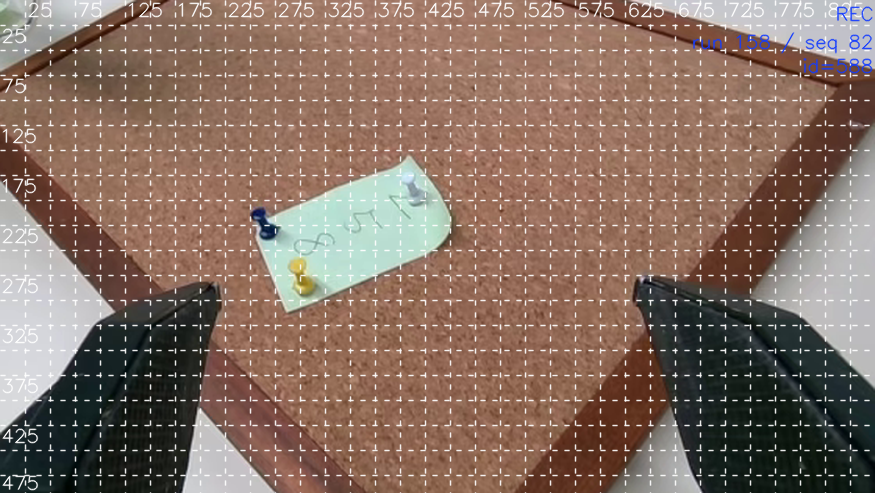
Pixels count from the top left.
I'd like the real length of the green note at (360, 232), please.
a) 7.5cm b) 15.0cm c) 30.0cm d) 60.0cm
a

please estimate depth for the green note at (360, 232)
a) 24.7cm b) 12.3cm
a

